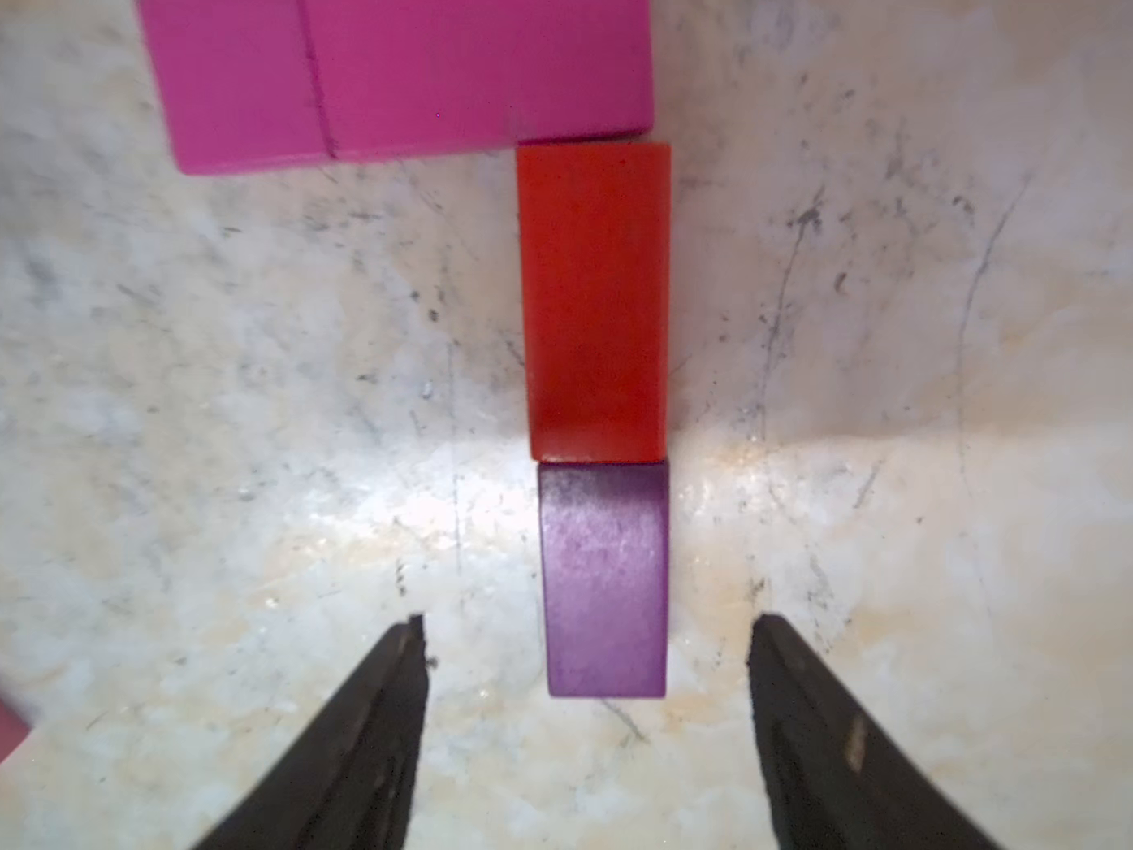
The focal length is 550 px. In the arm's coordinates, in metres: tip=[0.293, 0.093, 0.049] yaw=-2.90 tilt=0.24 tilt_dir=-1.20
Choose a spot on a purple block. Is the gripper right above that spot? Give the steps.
Purple block: at (600, 502)
Spot straight below the gripper: (585, 558)
Gap right in the image ≈ 0.003 m
Gap up in the image ≈ 0.014 m
Image right, in the arm's axes = (cos(yaw), sin(yaw)) = (cos(-2.90), sin(-2.90)) = (-0.971, -0.239)
Image up, in the arm's axes = (-sin(yaw), cos(yaw)) = (0.239, -0.971)
Move = gap right × image right + gap up × image up = 0.003 × (-0.971, -0.239) + 0.014 × (0.239, -0.971) = (0.000, -0.014) m
New position = tip + move = (0.293, 0.093) + (0.000, -0.014) = (0.293, 0.079) m
Length of the move = √(0.000² + (-0.014)²) = 0.014 m
Lined up (within 0.02 m)? 0.014 < 0.02, so yes
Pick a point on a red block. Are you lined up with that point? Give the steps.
Red block: at (594, 191)
Spot straight below the gripper: (585, 558)
Gap right in the image ≈ 0.001 m
Gap up in the image ≈ 0.076 m
Image right, in the arm's axes = (cos(yaw), sin(yaw)) = (cos(-2.90), sin(-2.90)) = (-0.971, -0.239)
Image up, in the arm's axes = (-sin(yaw), cos(yaw)) = (0.239, -0.971)
Move = gap right × image right + gap up × image up = 0.001 × (-0.971, -0.239) + 0.076 × (0.239, -0.971) = (0.017, -0.074) m
New position = tip + move = (0.293, 0.093) + (0.017, -0.074) = (0.310, 0.019) m
Length of the move = √(0.017² + (-0.074)²) = 0.076 m
Lined up (within 0.02 m)? 0.076 ≥ 0.02, so no
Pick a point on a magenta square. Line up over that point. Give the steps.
Magenta square: at (221, 28)
Spot straight below the gripper: (585, 558)
Gap right in the image ≈ -0.068 m
Gap up in the image ≈ 0.102 m
Image right, in the arm's axes = (cos(yaw), sin(yaw)) = (cos(-2.90), sin(-2.90)) = (-0.971, -0.239)
Image up, in the arm's axes = (-sin(yaw), cos(yaw)) = (0.239, -0.971)
Move = gap right × image right + gap up × image up = -0.068 × (-0.971, -0.239) + 0.102 × (0.239, -0.971) = (0.090, -0.083) m
New position = tip + move = (0.293, 0.093) + (0.090, -0.083) = (0.383, 0.010) m
Length of the move = √(0.090² + (-0.083)²) = 0.122 m
Lined up before moving (within 0.02 m)? 0.122 ≥ 0.02, so no
